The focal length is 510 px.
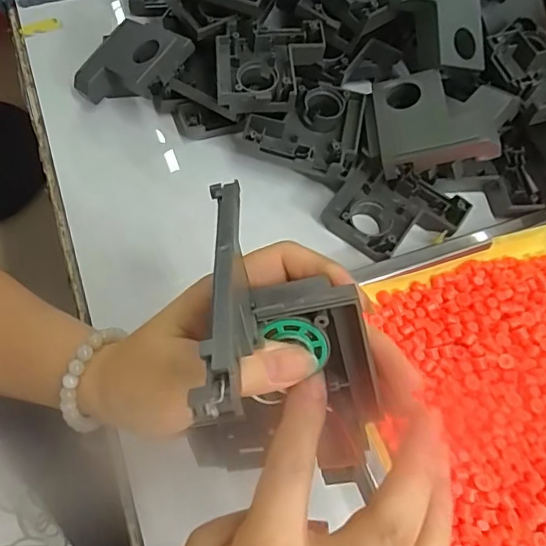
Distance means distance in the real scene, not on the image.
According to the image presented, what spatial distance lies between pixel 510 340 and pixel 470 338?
0.086ft

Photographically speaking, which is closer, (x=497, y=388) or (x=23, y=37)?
(x=497, y=388)

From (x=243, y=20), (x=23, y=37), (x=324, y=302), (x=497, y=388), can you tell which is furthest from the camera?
(x=23, y=37)

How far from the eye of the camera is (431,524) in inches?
8.05

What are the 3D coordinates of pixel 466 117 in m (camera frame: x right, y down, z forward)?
(0.129, -0.110, 0.368)

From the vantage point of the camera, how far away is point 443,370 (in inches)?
14.27

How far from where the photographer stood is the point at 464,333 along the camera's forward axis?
0.368 m

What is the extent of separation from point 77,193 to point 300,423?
0.864 ft

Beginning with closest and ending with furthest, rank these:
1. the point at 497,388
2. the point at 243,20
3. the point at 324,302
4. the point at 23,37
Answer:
the point at 324,302 < the point at 497,388 < the point at 243,20 < the point at 23,37

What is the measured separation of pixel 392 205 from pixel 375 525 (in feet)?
0.874

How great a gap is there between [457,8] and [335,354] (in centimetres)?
30.6

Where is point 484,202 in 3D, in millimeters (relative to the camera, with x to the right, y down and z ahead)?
(161, -60, 433)

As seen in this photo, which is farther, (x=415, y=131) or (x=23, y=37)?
(x=23, y=37)

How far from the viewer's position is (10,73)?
1382 millimetres

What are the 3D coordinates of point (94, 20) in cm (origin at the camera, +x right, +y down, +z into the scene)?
(-17.0, -24.2, 43.8)

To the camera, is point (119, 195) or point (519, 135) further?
point (519, 135)

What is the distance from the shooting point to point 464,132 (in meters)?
0.361

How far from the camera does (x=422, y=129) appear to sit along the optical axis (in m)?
0.376

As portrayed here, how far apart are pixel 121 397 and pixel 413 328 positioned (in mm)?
219

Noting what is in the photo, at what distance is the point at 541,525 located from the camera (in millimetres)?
338

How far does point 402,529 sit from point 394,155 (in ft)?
0.839

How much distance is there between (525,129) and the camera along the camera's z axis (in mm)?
436

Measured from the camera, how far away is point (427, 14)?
1.260 feet
